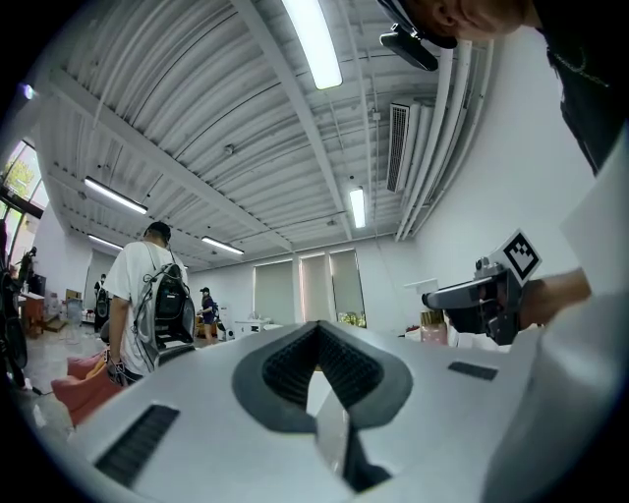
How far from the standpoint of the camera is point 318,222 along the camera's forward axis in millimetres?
3257

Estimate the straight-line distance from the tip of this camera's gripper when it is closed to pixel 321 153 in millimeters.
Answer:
1683

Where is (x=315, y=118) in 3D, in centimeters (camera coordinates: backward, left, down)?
(-117.8, -0.2, -131.5)

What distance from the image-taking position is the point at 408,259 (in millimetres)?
3413

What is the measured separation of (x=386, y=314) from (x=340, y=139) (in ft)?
11.967

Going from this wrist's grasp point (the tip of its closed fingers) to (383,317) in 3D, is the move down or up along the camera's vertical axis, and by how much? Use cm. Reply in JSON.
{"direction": "down", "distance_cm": 157.9}

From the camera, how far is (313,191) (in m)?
2.271

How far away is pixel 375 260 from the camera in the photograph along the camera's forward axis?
3.701 meters

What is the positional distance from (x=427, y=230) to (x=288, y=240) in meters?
3.396

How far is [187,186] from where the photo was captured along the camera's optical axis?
1.511 metres

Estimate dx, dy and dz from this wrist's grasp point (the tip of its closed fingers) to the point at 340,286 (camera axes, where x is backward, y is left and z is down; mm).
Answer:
(-3795, -659, 901)

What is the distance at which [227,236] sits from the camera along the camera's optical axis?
3437 millimetres

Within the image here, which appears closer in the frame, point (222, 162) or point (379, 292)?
point (222, 162)

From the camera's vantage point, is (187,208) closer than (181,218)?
Yes

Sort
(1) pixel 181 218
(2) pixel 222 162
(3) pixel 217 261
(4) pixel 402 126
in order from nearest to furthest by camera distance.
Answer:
1. (4) pixel 402 126
2. (2) pixel 222 162
3. (1) pixel 181 218
4. (3) pixel 217 261

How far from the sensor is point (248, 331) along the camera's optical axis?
3.627 m

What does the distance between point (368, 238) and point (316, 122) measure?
320.5 cm

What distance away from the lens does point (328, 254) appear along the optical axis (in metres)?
4.184

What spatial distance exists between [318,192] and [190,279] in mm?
6468

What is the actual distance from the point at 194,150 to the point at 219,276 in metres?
4.774

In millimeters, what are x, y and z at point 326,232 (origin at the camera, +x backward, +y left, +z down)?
(-3763, -281, -480)

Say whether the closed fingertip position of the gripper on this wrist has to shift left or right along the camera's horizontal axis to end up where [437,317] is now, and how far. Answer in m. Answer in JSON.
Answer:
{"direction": "right", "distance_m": 0.168}

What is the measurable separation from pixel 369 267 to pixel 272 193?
9.490ft

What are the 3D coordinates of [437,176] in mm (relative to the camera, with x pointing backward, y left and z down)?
(-1631, -1740, -1069)

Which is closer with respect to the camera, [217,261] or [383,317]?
[383,317]

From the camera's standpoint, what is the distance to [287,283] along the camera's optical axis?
4.206 m

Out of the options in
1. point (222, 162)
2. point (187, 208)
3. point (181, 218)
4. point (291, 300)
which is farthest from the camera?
point (291, 300)
